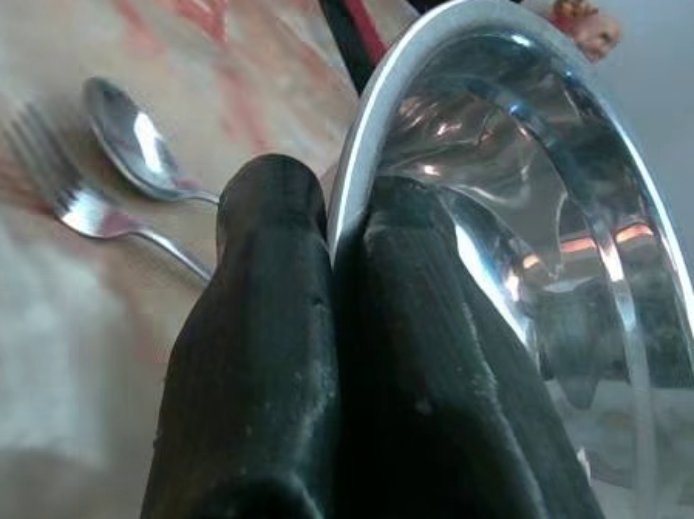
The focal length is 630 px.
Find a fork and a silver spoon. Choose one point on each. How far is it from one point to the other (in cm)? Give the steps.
Fork: at (88, 210), depth ≈ 21.5 cm
Silver spoon: at (124, 127), depth ≈ 22.8 cm
Difference across the image ≈ 3.1 cm
Depth difference = 22.8 - 21.5 = 1.3 cm
Total distance = √(difference across the image² + depth difference²) = √(3.1² + 1.3²) = 3.4 cm
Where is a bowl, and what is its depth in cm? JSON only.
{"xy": [484, 107], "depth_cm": 15.3}
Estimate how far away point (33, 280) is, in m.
0.183
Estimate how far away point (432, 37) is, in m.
0.109
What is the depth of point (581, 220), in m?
0.172
